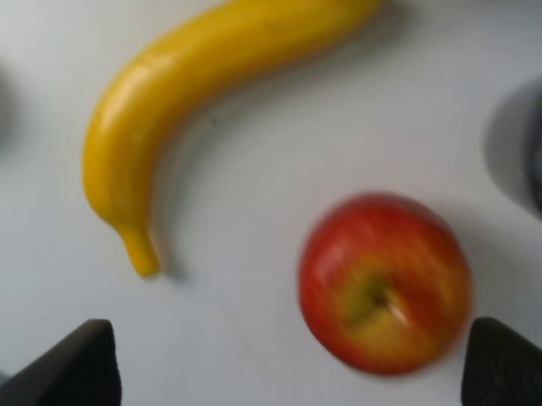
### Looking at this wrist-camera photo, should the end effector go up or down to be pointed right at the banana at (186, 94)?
up

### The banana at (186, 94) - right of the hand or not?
no

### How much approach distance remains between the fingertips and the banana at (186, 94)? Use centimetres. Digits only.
16.7

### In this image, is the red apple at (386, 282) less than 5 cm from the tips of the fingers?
no

